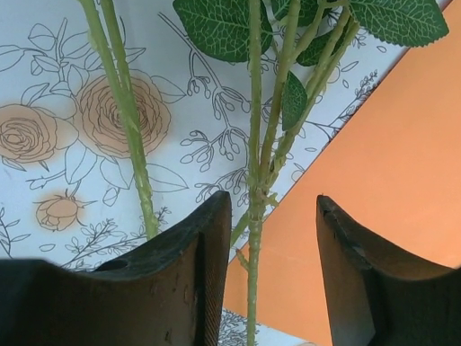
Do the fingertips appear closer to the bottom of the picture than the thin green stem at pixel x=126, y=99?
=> yes
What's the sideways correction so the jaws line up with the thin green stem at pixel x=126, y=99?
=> 6.3 cm left
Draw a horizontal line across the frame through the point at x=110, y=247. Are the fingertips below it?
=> no
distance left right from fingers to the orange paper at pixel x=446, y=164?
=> 10.3 cm right
